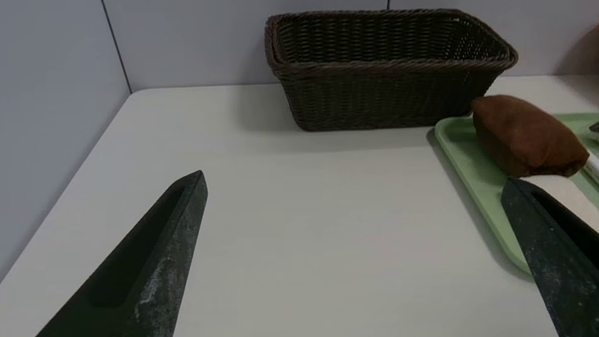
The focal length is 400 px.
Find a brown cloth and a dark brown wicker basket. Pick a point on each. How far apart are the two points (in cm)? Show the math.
Brown cloth: pixel (533, 146), depth: about 38.9 cm
Dark brown wicker basket: pixel (387, 67), depth: about 43.2 cm
Gap in the image plane: about 16.4 cm
Depth gap = 43.2 - 38.9 = 4.3 cm
Straight-line distance = sqrt(gap in the image plane^2 + depth gap^2) = sqrt(16.4^2 + 4.3^2) = 17.0 cm
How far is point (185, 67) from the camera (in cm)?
61.8
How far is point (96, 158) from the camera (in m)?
0.478
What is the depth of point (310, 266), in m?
0.343
